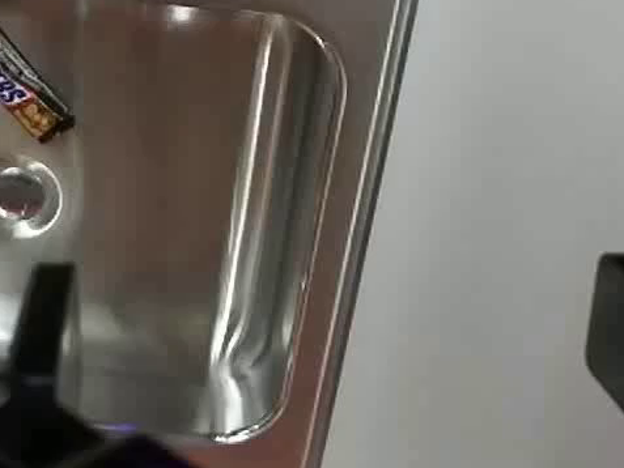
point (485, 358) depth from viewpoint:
663 millimetres
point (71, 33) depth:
641 millimetres
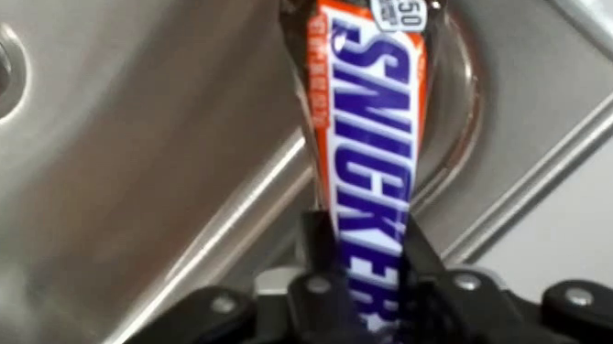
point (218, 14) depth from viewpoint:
349 millimetres
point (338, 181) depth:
150 millimetres
